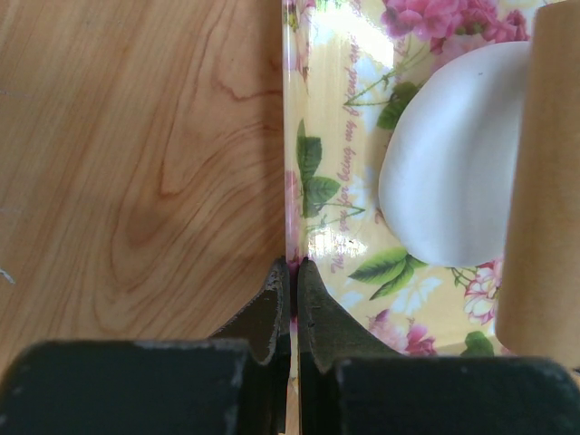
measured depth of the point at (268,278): 121 mm
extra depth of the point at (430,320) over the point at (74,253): 43 mm
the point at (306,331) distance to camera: 83 mm
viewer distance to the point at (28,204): 124 mm
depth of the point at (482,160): 134 mm
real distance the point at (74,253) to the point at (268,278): 67 mm
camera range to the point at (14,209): 124 mm
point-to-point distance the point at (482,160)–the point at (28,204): 150 mm
